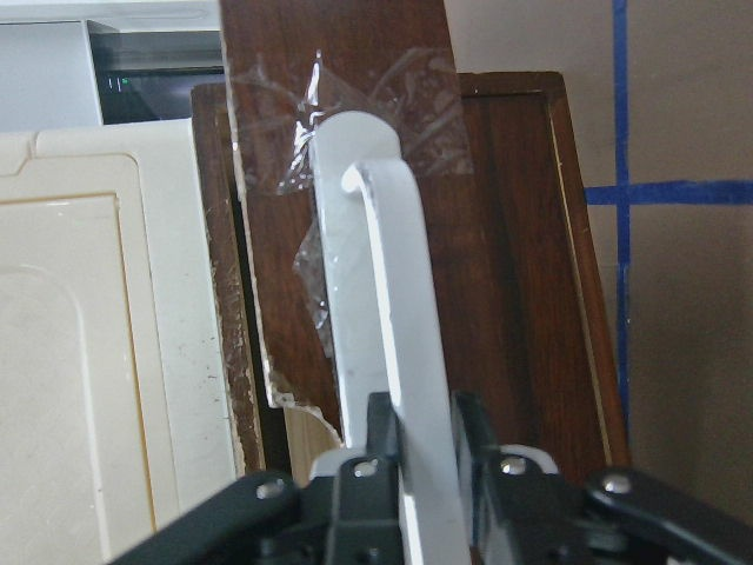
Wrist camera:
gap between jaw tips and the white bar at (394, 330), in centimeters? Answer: 3.7 cm
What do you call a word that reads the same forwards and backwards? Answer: A palindrome
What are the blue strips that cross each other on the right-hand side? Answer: Strips of blue tape
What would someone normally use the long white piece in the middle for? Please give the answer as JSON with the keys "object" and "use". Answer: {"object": "handle", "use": "gripping to pull or push something, such as a door, open or closed"}
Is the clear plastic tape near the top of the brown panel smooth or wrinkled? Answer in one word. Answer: Wrinkled
